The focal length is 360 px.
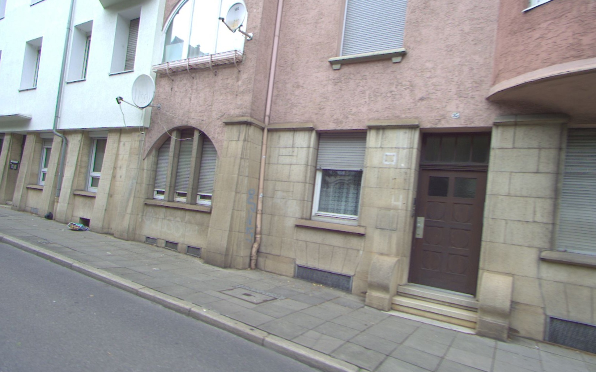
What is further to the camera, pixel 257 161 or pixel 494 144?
pixel 257 161

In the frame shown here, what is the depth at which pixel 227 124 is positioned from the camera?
821 cm

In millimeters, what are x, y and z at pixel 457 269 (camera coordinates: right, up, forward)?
(2831, -1424, 6251)

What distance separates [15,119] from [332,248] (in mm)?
13485

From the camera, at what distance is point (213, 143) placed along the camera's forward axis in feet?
27.9

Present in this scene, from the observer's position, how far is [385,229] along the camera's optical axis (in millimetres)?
6631

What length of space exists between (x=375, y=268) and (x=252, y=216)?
9.99 feet

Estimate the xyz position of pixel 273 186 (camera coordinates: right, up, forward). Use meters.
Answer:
(-0.54, -0.01, 8.08)

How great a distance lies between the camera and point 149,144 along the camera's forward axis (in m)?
9.64

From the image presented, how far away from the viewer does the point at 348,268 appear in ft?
22.7

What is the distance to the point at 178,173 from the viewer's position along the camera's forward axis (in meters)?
9.29

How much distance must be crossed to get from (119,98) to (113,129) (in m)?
0.89

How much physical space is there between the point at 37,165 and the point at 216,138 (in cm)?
908

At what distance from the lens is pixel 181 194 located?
31.8 ft

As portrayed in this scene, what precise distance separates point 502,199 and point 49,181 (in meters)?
13.2

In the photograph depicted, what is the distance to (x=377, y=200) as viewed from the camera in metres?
6.78

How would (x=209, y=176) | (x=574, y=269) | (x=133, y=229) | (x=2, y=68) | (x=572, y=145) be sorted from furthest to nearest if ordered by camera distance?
(x=2, y=68) > (x=133, y=229) > (x=209, y=176) > (x=572, y=145) > (x=574, y=269)

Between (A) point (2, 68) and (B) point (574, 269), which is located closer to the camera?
(B) point (574, 269)

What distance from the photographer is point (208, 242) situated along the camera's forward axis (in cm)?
785

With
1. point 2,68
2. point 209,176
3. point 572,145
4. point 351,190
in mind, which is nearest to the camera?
point 572,145

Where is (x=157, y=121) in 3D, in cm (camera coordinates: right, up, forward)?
(-373, 163, 956)

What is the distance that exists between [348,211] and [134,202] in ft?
19.0

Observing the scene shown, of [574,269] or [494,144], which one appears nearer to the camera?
[574,269]
